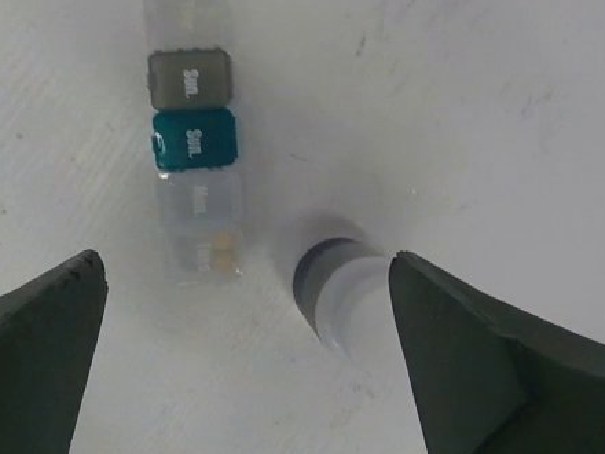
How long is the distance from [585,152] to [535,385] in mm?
277

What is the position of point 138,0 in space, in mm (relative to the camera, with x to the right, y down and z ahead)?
(-83, -115, 259)

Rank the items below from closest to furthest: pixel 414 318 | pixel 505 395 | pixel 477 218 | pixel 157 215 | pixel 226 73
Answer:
pixel 505 395 < pixel 414 318 < pixel 226 73 < pixel 157 215 < pixel 477 218

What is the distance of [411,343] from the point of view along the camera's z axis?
137mm

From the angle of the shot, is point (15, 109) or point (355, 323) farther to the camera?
point (15, 109)

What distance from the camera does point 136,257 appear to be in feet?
0.900

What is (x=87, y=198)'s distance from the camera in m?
0.266

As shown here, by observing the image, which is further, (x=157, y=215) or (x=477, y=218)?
(x=477, y=218)

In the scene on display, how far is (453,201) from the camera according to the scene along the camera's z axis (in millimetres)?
304

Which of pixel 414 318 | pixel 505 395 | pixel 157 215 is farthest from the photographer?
pixel 157 215

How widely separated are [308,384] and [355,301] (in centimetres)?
10.7

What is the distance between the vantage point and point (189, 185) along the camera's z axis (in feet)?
0.886

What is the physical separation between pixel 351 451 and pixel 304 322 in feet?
0.264

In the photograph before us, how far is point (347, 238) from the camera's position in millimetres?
288

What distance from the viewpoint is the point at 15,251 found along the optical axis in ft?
0.860

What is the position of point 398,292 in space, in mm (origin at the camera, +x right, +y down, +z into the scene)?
(25, 17, 149)

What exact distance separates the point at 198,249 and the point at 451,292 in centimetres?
18.4

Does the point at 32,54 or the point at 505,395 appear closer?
the point at 505,395

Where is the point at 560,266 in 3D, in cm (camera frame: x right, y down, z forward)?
(14.7, 2.2, 32.2)

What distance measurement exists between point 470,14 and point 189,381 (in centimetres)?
25.1

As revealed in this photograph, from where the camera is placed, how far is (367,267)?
22.9cm

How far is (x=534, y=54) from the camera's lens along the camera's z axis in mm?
303

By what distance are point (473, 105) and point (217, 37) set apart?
0.144 meters
